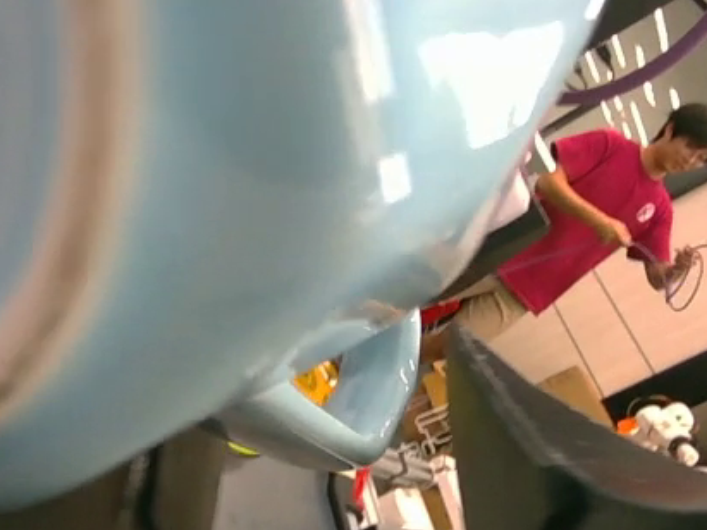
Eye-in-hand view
The point at 542,474 has a depth from the camera of 7cm.
The point at 664,350 appears at a camera distance of 366cm.
The point at 602,308 appears at a camera distance of 386cm.
Seen from the camera, the point at 405,489 lies further off than the point at 608,458 by about 88cm.
Measured point to point, the point at 602,308 and the point at 405,489 are 320cm apart.
From the viewpoint of this photo, the point at 537,484 is 7cm away.
The point at 129,505 has a depth from the camera of 8cm.
